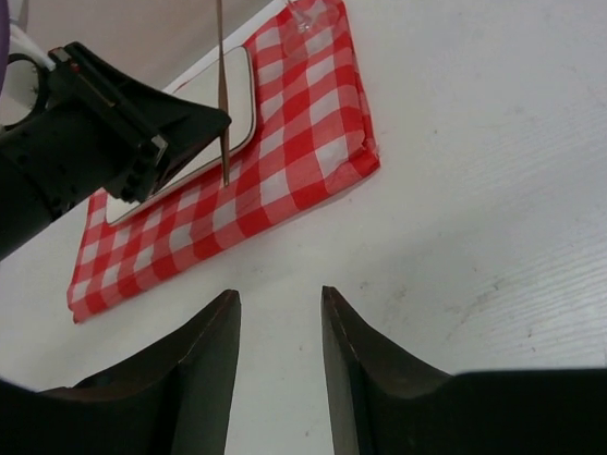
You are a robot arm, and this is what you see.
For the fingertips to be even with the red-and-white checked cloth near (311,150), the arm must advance two hundred twenty-four millimetres.
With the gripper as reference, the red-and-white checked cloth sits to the right.
